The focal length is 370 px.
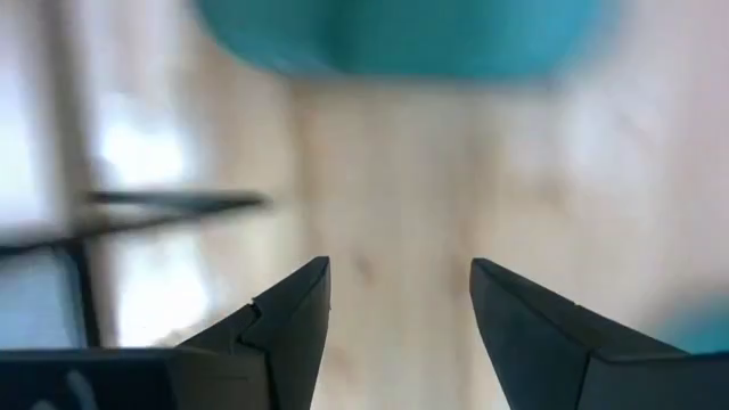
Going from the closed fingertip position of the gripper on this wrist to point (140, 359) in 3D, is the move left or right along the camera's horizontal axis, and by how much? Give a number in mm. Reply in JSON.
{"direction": "left", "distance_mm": 32}

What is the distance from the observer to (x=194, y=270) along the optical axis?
0.32m

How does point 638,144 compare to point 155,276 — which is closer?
point 638,144

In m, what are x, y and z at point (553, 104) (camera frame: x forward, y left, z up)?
(0.214, -0.108, 0.061)

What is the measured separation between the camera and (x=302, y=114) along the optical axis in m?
0.26

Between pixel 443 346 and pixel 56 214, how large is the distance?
1.267 feet

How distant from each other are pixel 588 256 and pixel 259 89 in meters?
0.25

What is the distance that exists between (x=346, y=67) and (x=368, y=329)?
181 millimetres

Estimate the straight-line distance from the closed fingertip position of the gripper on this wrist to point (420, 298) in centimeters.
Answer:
15.5

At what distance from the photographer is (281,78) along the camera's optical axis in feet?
0.87

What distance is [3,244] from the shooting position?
15.45 inches

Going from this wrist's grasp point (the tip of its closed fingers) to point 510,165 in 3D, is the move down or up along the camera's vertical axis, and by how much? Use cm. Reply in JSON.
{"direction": "up", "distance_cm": 4.5}

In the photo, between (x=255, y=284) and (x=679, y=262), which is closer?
(x=679, y=262)

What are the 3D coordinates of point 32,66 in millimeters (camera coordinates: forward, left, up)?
(341, 313, 132)

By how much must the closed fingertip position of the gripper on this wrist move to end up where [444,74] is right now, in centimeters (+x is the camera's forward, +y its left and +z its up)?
(9.6, -3.3, 9.4)

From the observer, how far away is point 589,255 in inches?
8.62

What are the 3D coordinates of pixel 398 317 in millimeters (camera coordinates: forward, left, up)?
(263, -22, -78)

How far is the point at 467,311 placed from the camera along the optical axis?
24.7 cm

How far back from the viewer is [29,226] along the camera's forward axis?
375 millimetres

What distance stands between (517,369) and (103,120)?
380mm

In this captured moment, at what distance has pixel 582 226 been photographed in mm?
218

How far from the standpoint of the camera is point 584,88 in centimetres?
20.8

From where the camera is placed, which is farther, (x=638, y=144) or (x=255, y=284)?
(x=255, y=284)

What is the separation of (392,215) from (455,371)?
11.7cm

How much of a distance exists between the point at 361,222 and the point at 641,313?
0.18 metres
